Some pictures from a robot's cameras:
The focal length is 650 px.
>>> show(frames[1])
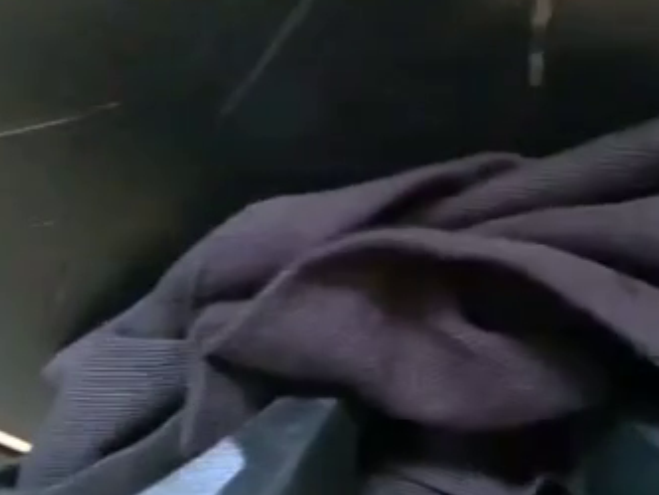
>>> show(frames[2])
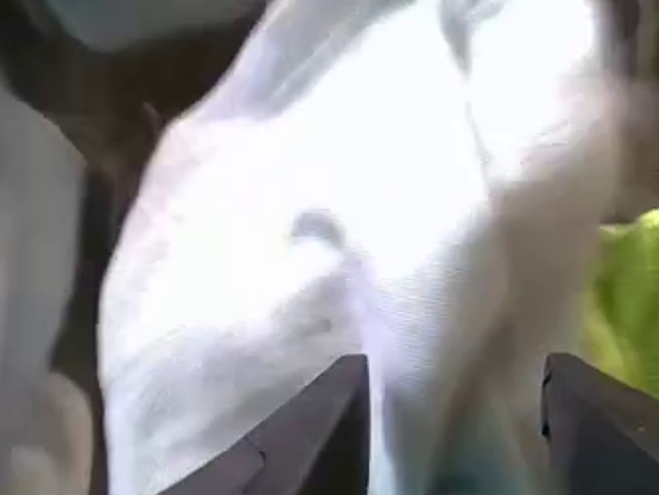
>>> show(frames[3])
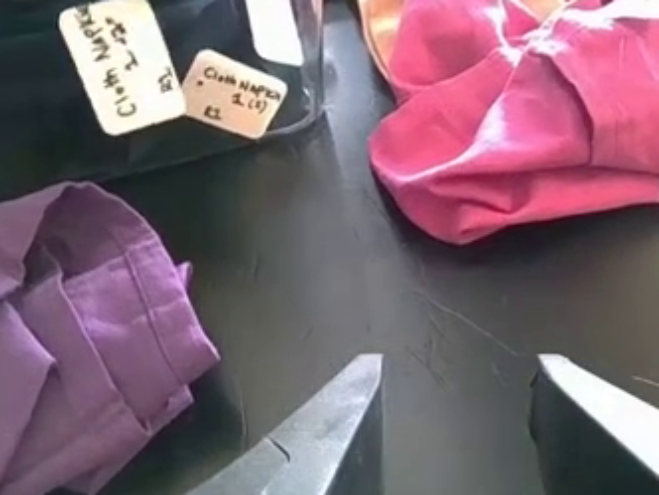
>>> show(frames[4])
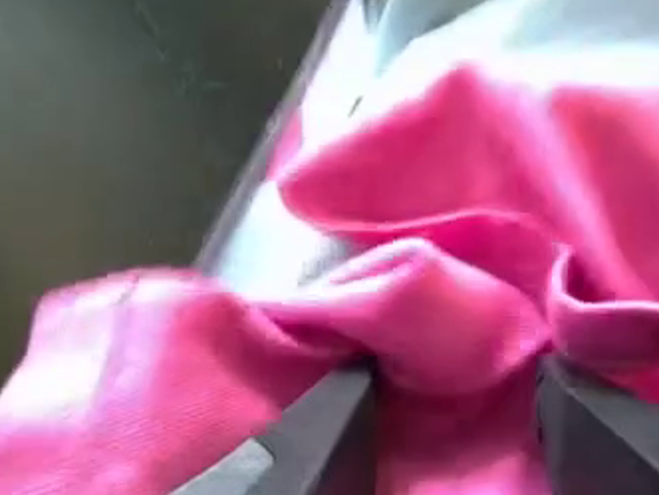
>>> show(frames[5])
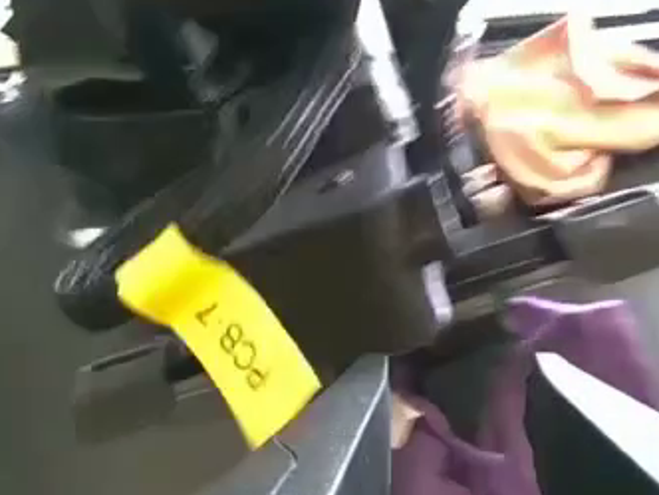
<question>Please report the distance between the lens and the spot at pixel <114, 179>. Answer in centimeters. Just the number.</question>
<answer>33.8</answer>
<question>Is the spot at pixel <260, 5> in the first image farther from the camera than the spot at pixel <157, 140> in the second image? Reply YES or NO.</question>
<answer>NO</answer>
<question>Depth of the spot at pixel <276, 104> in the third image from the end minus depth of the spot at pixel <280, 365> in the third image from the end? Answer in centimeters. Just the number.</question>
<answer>8.9</answer>
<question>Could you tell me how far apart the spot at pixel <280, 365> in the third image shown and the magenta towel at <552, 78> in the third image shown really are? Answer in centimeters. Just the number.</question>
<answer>16.6</answer>
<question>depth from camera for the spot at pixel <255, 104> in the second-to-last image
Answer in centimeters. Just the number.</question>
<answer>20.1</answer>
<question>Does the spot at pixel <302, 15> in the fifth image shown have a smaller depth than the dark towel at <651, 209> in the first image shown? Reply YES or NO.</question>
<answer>NO</answer>
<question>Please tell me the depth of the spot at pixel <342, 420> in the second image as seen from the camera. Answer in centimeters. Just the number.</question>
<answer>7.8</answer>
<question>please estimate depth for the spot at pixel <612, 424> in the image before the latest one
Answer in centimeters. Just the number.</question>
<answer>7.3</answer>
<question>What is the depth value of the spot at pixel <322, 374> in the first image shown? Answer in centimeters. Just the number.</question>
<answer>8.2</answer>
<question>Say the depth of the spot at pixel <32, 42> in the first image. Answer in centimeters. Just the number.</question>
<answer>8.3</answer>
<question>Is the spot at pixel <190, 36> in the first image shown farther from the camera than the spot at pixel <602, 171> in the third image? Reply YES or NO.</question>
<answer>NO</answer>
